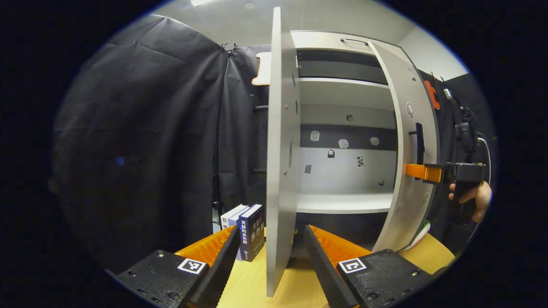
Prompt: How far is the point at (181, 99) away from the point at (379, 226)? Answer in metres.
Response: 1.112 m

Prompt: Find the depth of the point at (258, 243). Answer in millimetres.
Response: 544 mm

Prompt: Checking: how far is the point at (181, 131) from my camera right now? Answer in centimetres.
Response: 56.0 cm

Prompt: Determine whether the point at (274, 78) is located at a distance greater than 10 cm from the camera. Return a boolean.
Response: True

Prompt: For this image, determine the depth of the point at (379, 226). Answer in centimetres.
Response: 49.5 cm

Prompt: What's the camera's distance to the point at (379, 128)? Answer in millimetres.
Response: 593 mm

